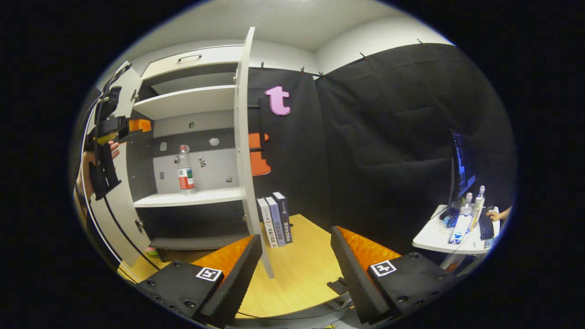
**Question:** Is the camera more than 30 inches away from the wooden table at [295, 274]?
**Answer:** No.

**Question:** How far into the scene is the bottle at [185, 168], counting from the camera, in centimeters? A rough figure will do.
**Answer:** 55

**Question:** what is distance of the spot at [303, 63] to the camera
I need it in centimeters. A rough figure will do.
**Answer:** 160

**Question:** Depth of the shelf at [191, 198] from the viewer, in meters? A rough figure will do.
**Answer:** 0.48

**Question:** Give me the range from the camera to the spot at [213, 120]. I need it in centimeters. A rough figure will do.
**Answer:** 70

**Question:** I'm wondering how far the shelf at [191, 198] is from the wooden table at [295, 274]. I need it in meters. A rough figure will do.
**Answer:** 0.56

